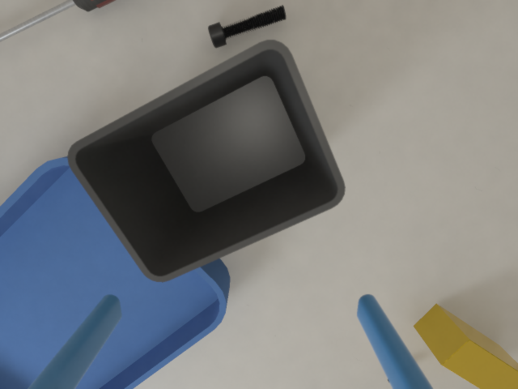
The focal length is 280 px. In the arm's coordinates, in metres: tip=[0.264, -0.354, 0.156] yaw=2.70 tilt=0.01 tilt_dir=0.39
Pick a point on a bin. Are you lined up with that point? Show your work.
Bin: pixel (211, 164)
Where the gripper would land: (250, 198)
Gap right in the picture ≈ -0.026 m
Gap up in the picture ≈ 0.025 m
Picture right, in the arm's axes = (cos(yaw), sin(yaw)) = (cos(2.70), sin(2.70)) = (-0.904, 0.427)
Picture up, in the arm's axes = (-sin(yaw), cos(yaw)) = (-0.427, -0.904)
Move = gap right × picture right + gap up × picture up = -0.026 × (-0.904, 0.427) + 0.025 × (-0.427, -0.904) = (0.013, -0.034) m
New position = tip + move = (0.264, -0.354) + (0.013, -0.034) = (0.277, -0.388) m
Distance to move = √(0.013² + (-0.034)²) = 0.036 m
Lined up (within 0.02 m)? 0.036 ≥ 0.02, so no
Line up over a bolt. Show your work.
Bolt: pixel (244, 26)
Where the gripper would land: (250, 198)
Gap right in the picture ≈ -0.002 m
Gap up in the picture ≈ 0.109 m
Picture right, in the arm's axes = (cos(yaw), sin(yaw)) = (cos(2.70), sin(2.70)) = (-0.904, 0.427)
Picture up, in the arm's axes = (-sin(yaw), cos(yaw)) = (-0.427, -0.904)
Move = gap right × picture right + gap up × picture up = -0.002 × (-0.904, 0.427) + 0.109 × (-0.427, -0.904) = (-0.045, -0.099) m
New position = tip + move = (0.264, -0.354) + (-0.045, -0.099) = (0.219, -0.453) m
Distance to move = √((-0.045)² + (-0.099)²) = 0.109 m
Lined up before moving (within 0.02 m)? 0.109 ≥ 0.02, so no
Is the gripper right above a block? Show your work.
Block: pixel (467, 351)
Where the gripper would land: (250, 198)
Gap right in the picture ≈ 0.153 m
Gap up in the picture ≈ -0.100 m
Picture right, in the arm's axes = (cos(yaw), sin(yaw)) = (cos(2.70), sin(2.70)) = (-0.904, 0.427)
Picture up, in the arm's axes = (-sin(yaw), cos(yaw)) = (-0.427, -0.904)
Move = gap right × picture right + gap up × picture up = 0.153 × (-0.904, 0.427) + (-0.100) × (-0.427, -0.904) = (-0.096, 0.156) m
New position = tip + move = (0.264, -0.354) + (-0.096, 0.156) = (0.168, -0.198) m
Distance to move = √((-0.096)² + 0.156²) = 0.183 m
Lined up (within 0.02 m)? 0.183 ≥ 0.02, so no
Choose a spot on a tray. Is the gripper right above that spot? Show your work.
Tray: pixel (74, 275)
Where the gripper would land: (250, 198)
Gap right in the picture ≈ -0.138 m
Gap up in the picture ≈ -0.062 m
Picture right, in the arm's axes = (cos(yaw), sin(yaw)) = (cos(2.70), sin(2.70)) = (-0.904, 0.427)
Picture up, in the arm's axes = (-sin(yaw), cos(yaw)) = (-0.427, -0.904)
Move = gap right × picture right + gap up × picture up = -0.138 × (-0.904, 0.427) + (-0.062) × (-0.427, -0.904) = (0.151, -0.003) m
New position = tip + move = (0.264, -0.354) + (0.151, -0.003) = (0.415, -0.357) m
Distance to move = √(0.151² + (-0.003)²) = 0.151 m
Lined up (within 0.02 m)? 0.151 ≥ 0.02, so no
